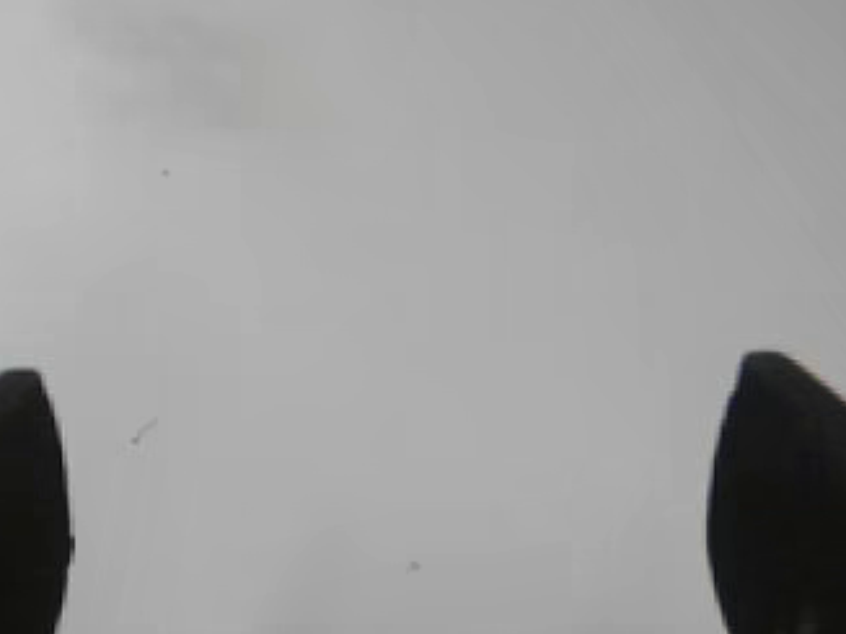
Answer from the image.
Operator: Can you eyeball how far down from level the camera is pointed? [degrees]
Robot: 79
